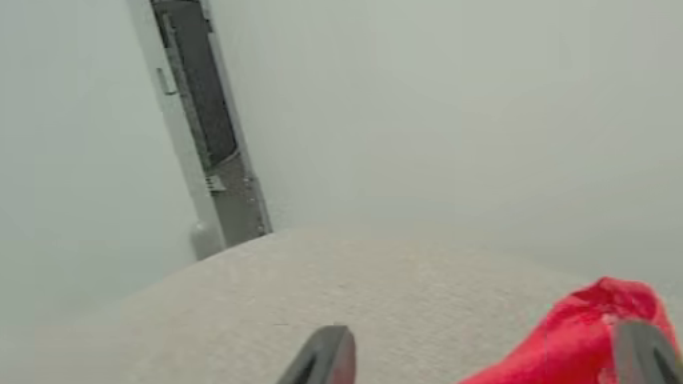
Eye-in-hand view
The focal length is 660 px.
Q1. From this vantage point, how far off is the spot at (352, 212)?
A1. Roughly 42.0 inches

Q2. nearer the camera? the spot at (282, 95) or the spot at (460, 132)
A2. The spot at (460, 132)

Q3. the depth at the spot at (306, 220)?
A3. Roughly 46.4 inches

